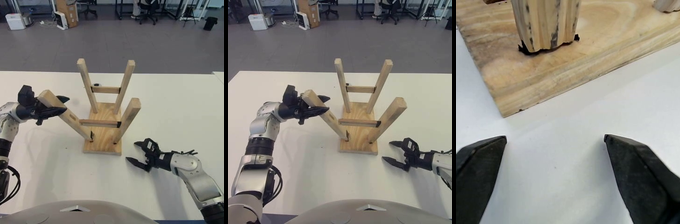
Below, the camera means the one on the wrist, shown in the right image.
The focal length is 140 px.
What is the depth value of point <555, 146>? In millimeters, please. Roughly is fine. Say it as you would aloud. one hundred two millimetres
Could you estimate how far the seat board at <590, 52> is from the camera? In millimeters, please. Roughly is fine. Say it as you would aloud. one hundred fifteen millimetres
Depth of point <638, 63> from the viewer? In millimeters, please. Roughly is fine. Say it as you would aloud. one hundred sixty-four millimetres
how far past point <499, 109> is point <624, 111>, depth-wise
In millimeters, please. Roughly is fine. Say it as you would aloud. twenty-three millimetres
What's the depth of point <619, 168> in this frame? In millimeters, please. Roughly is fine. Say it as you would aloud. seventy-nine millimetres
Please tell me the depth of point <559, 51> as seen from the camera. In millimeters, please. Roughly is fine. Say it as you would aloud. one hundred thirteen millimetres
